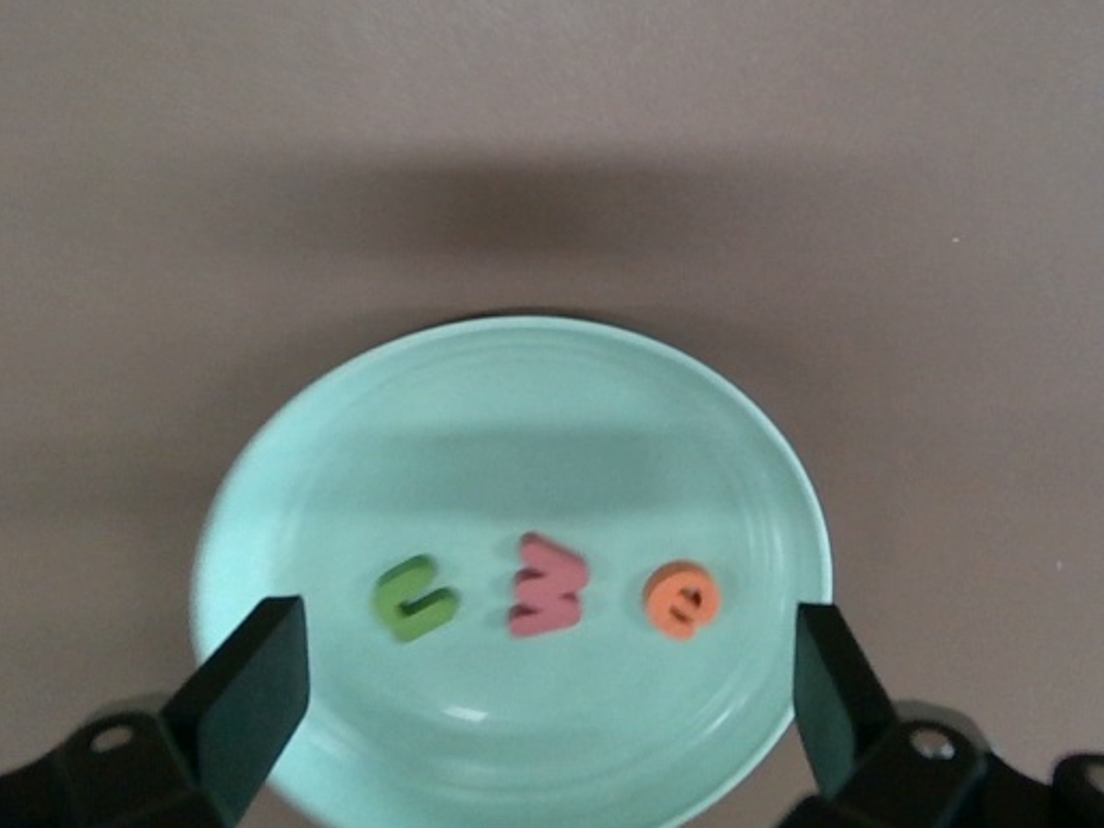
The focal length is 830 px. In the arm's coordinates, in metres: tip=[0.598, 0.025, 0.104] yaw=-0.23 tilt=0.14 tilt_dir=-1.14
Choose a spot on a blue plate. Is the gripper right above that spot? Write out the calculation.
Blue plate: pixel (463, 437)
Where the gripper would land: (546, 430)
Error right in the image ≈ -0.026 m
Error up in the image ≈ -0.001 m
Image right, in the arm's axes = (cos(yaw), sin(yaw)) = (cos(-0.23), sin(-0.23)) = (0.974, -0.228)
Image up, in the arm's axes = (-sin(yaw), cos(yaw)) = (0.228, 0.974)
Move = error right · image right + error up · image up = -0.026 · (0.974, -0.228) + (-0.001) · (0.228, 0.974) = (-0.026, 0.005) m
New position = tip + move = (0.598, 0.025) + (-0.026, 0.005) = (0.572, 0.030) m
Length of the move = √((-0.026)² + 0.005²) = 0.026 m
Lined up (within 0.02 m)? 0.026 ≥ 0.02, so no
